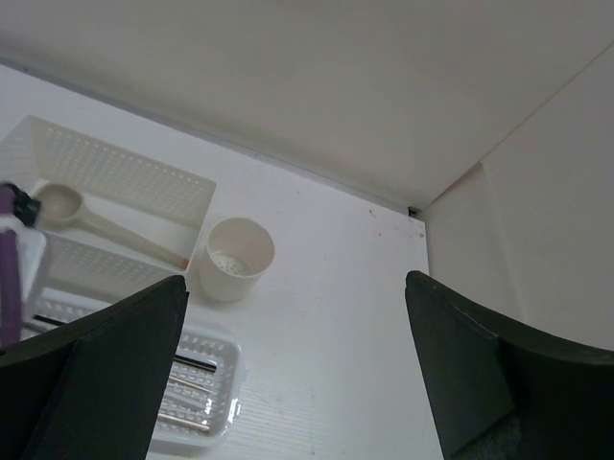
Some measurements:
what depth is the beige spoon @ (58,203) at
418mm
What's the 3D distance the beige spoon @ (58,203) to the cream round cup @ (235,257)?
207mm
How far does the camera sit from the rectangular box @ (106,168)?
420mm
